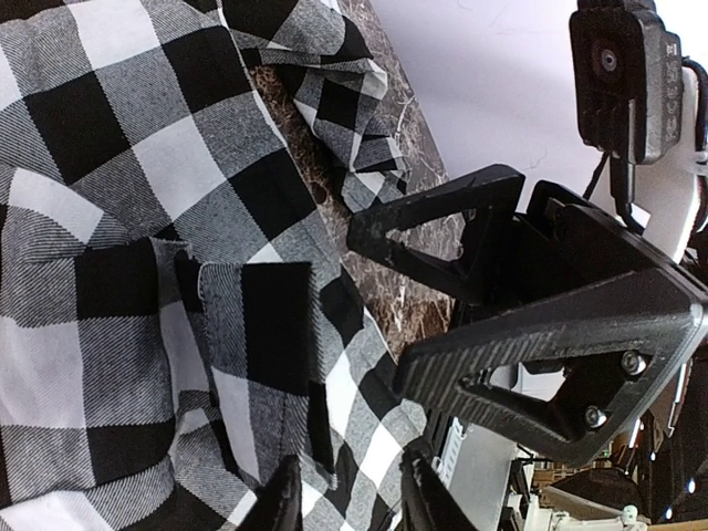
Prompt: As seen in the photo, which lies farther from the camera: the spot at pixel <513, 111> or the spot at pixel <82, 287>? Tell me briefly.
Response: Probably the spot at pixel <513, 111>.

Prompt: As seen in the photo, which lies farther from the camera: the spot at pixel <627, 201> or the spot at pixel <106, 163>? Tell me briefly.
Response: Probably the spot at pixel <106, 163>.

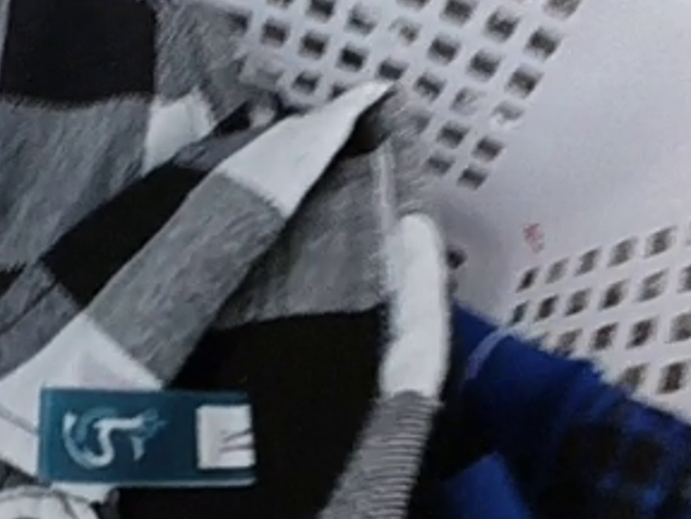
Prompt: As seen in the photo, which lies farther from the camera: the spot at pixel <517, 66> or the spot at pixel <164, 467>? Tell me briefly.
Response: Probably the spot at pixel <517, 66>.

Prompt: As seen in the photo, which lies farther from the camera: the spot at pixel <68, 339> or the spot at pixel <411, 27>? Tell me briefly.
Response: Probably the spot at pixel <411, 27>.

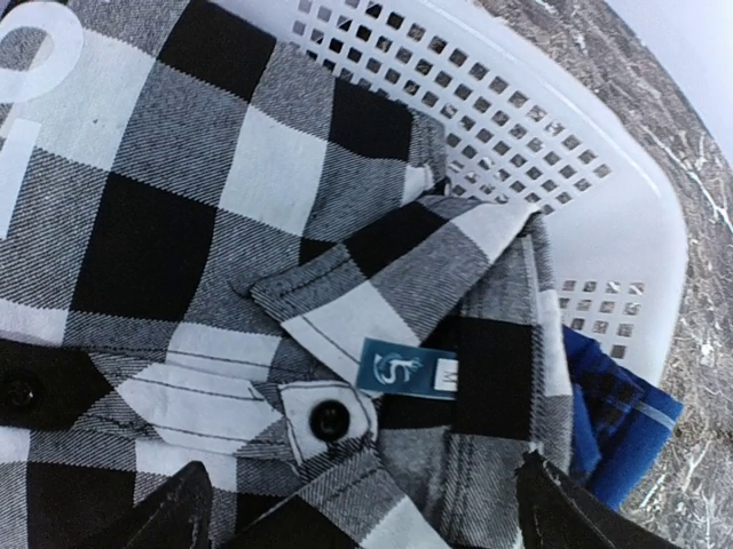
Prompt: As seen in the photo, which lies farther from the camera: the spot at pixel <288, 485> or the spot at pixel <520, 86>? Tell me briefly.
Response: Probably the spot at pixel <520, 86>.

Prompt: As seen in the photo, which lies farther from the camera: the spot at pixel <300, 357> or the spot at pixel <330, 515>? Tell me briefly.
Response: Probably the spot at pixel <300, 357>.

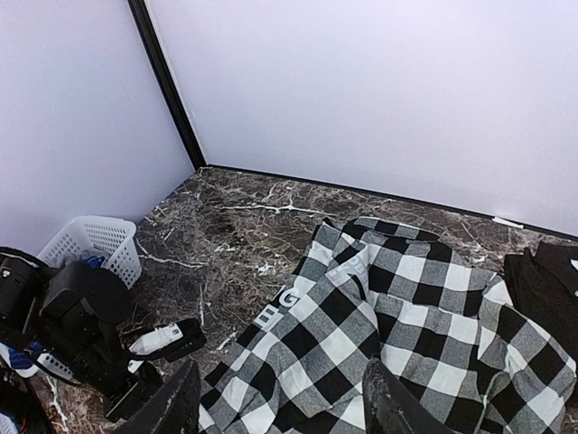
Prompt: As seen in the photo, which lies farther from the camera: the spot at pixel <538, 252> or the spot at pixel <472, 405>? Tell me briefly.
Response: Probably the spot at pixel <538, 252>.

Prompt: As seen in the photo, which lies farther from the camera: the spot at pixel <386, 256> or the spot at pixel <524, 343>? Tell me briefly.
Response: Probably the spot at pixel <386, 256>.

